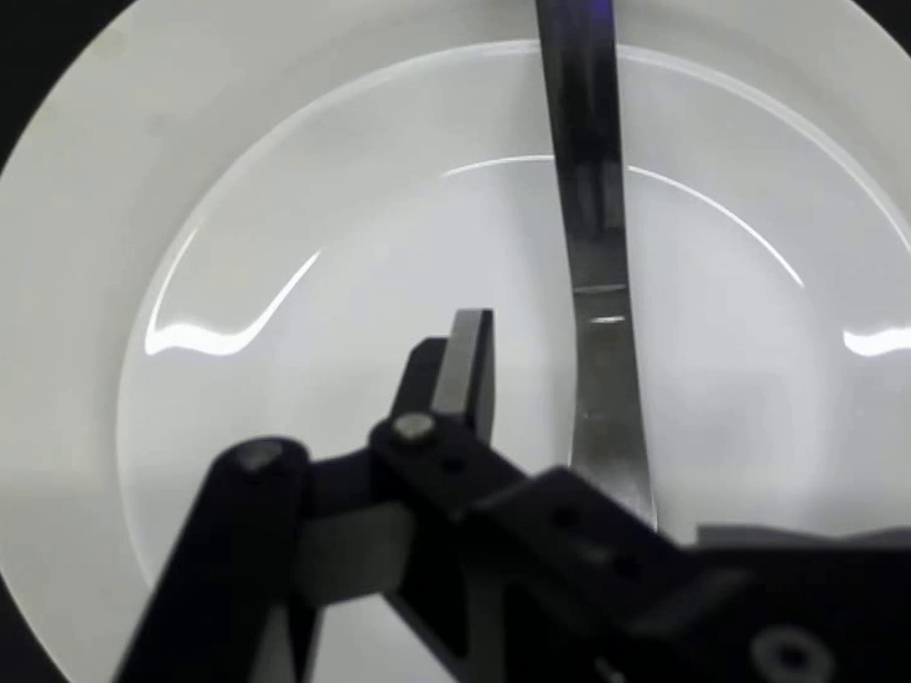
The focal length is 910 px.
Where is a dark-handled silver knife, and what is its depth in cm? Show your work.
Position in the image: (586, 99)
Edge pixels: (556, 158), (621, 153)
Size in pixels = √((621 - 556)² + (158 - 153)²) = 65 px
True size ≈ 1.4 cm
Distance from the camera = focal length · true size / size in pixels = 910 · 1.4 / 65 = 19.6 cm
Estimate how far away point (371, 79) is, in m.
0.196
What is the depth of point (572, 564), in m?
0.087
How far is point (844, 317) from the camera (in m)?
0.211
